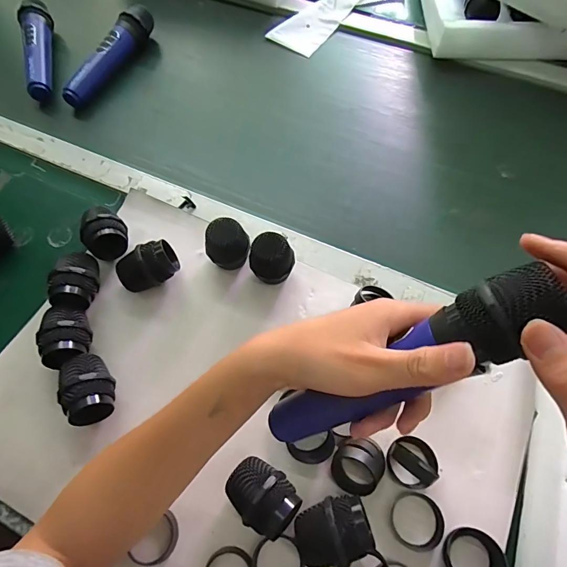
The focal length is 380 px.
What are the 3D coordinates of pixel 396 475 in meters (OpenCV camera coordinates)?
(0.103, 0.176, 0.352)

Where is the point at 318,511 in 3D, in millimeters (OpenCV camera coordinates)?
(30, 190, 320)

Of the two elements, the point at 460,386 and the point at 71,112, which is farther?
the point at 71,112

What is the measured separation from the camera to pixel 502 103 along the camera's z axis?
0.593 metres

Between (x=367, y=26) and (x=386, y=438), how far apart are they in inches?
26.01

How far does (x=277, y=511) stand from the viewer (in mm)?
304

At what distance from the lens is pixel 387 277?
438 millimetres

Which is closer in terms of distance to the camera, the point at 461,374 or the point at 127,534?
the point at 461,374

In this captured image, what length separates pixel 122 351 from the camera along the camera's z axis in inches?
16.18

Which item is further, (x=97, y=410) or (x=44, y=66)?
(x=44, y=66)

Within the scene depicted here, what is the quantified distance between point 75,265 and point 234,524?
301 mm

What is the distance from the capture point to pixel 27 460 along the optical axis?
37.7 centimetres

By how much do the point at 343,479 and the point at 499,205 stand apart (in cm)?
37.9

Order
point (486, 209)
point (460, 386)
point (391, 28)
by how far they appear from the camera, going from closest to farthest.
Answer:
point (460, 386) < point (486, 209) < point (391, 28)

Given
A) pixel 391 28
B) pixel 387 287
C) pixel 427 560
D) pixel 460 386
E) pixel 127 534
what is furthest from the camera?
pixel 391 28

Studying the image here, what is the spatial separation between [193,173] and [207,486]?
0.379 meters

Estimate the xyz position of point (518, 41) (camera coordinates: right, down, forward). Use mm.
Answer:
(351, -361, 571)

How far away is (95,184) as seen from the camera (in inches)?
19.71

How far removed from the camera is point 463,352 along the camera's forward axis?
0.190 meters

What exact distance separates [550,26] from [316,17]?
35.3 centimetres

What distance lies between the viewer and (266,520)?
305mm

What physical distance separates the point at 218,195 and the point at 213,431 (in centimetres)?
31.9

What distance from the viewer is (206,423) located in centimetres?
26.2
